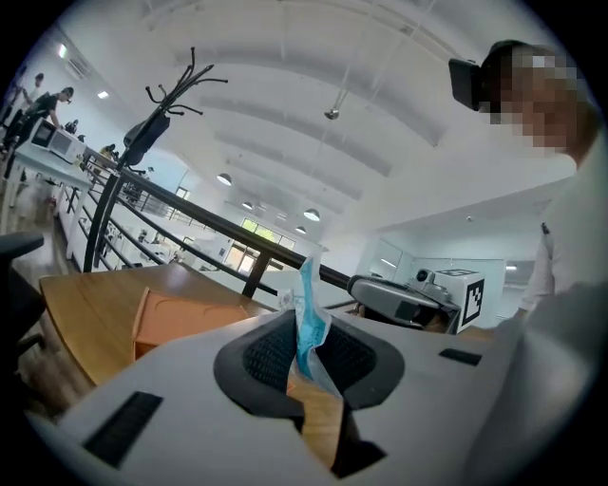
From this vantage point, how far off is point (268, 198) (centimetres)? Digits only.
755.4
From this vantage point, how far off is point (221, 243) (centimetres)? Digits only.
709.8
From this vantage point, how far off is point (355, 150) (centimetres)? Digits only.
330.8
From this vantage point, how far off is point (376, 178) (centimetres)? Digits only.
388.8
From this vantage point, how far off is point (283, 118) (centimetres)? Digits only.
314.2
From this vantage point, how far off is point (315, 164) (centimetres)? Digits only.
458.5
